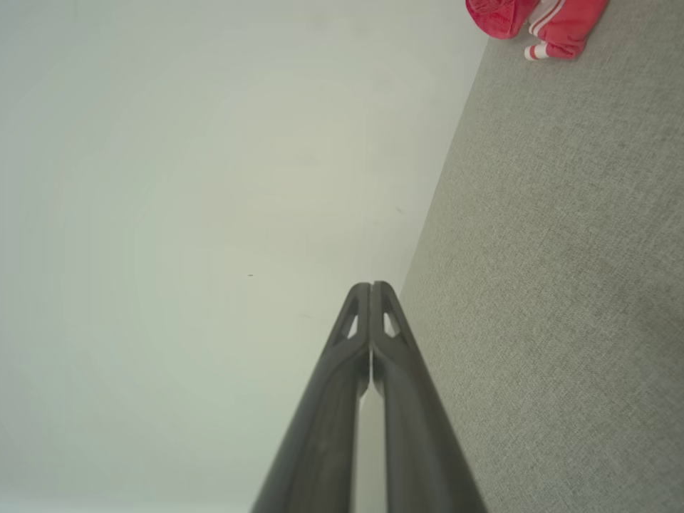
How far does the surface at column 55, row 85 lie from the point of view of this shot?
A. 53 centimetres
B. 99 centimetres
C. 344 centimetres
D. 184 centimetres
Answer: A
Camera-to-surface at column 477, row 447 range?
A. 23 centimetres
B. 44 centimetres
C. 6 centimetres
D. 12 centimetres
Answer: A
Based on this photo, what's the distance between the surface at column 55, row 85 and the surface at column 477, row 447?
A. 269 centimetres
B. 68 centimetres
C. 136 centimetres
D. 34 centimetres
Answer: B
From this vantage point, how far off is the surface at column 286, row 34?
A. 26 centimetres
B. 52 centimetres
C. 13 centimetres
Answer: B
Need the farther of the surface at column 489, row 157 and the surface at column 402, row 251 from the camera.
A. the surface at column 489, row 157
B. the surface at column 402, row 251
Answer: B
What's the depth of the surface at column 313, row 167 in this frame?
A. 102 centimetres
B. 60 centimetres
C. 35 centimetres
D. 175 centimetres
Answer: B
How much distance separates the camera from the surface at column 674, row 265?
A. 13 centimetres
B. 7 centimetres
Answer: A
